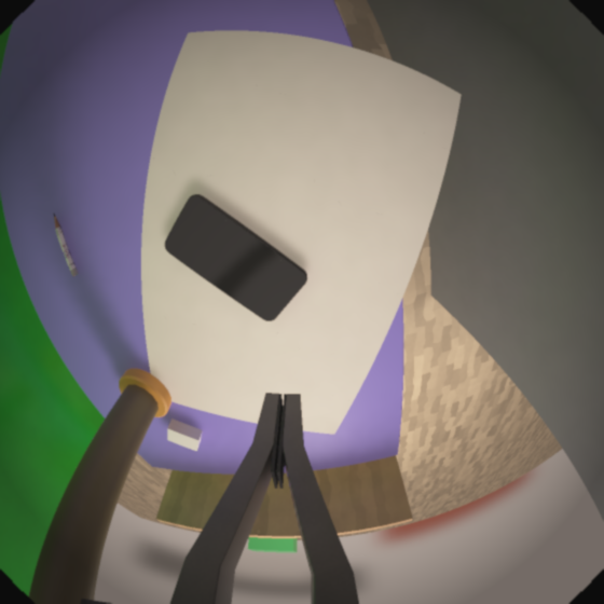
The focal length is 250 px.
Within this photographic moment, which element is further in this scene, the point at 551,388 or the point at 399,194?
the point at 551,388

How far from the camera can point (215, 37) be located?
0.136 meters

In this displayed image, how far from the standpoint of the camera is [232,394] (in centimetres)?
31.8

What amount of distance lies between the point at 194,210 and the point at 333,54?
204mm

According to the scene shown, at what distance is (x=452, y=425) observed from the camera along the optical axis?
1333 mm

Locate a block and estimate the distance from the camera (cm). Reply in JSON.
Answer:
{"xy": [183, 435], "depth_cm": 33.5}

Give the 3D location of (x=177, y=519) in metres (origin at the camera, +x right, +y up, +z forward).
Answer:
(-0.301, -0.525, 0.388)

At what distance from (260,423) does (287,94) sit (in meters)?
0.250

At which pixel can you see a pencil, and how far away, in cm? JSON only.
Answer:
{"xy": [65, 248], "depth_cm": 21.8}

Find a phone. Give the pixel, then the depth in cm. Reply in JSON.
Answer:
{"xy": [234, 258], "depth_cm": 23.0}

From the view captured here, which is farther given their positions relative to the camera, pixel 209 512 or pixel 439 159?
pixel 209 512

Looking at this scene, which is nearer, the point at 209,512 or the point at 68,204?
the point at 68,204

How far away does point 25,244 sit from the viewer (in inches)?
8.47

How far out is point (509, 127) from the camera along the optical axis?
10.88 inches

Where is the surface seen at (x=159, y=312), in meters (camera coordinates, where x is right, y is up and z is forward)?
(-0.170, -0.012, 0.264)

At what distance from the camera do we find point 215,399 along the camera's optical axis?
1.063 ft

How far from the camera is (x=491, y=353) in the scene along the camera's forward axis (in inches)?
21.49

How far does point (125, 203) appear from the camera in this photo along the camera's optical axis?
20.9cm

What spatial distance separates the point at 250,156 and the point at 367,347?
0.239m

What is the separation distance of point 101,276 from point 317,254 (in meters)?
0.268
